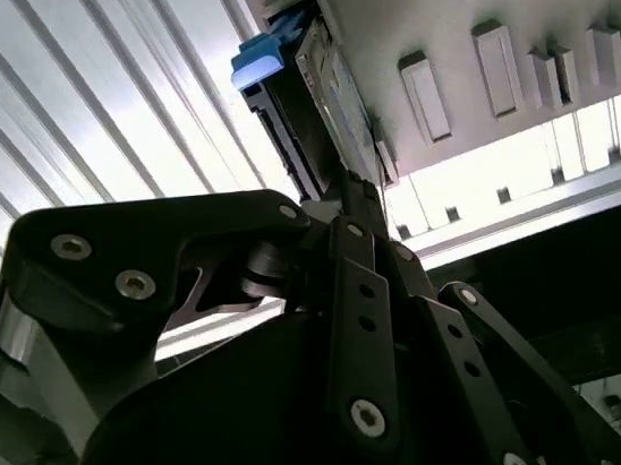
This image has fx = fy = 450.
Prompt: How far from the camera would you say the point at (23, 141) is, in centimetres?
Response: 33

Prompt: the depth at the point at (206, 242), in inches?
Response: 4

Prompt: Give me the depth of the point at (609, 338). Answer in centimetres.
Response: 99

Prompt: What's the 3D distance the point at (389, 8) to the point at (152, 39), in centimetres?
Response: 15

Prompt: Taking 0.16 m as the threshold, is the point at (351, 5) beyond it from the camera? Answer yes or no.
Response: yes

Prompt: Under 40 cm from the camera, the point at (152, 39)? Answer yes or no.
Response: yes

